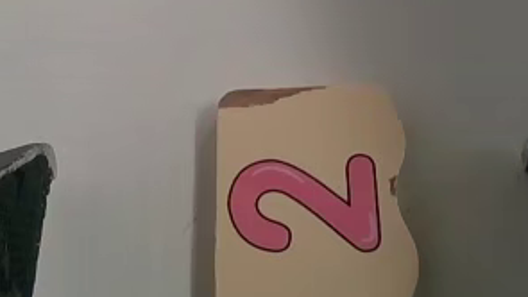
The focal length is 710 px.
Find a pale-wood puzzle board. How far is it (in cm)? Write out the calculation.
Location: (315, 251)
Endpoints: (217, 207), (398, 207)
Size in the image = 398 - 217 = 181 px
Actual size ≈ 2.6 cm
Depth = focal length · actual size / size in the image = 710 · 2.6 / 181 = 10.2 cm
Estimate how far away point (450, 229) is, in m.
0.105
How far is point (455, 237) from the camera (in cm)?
10.5
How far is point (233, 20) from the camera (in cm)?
12.8
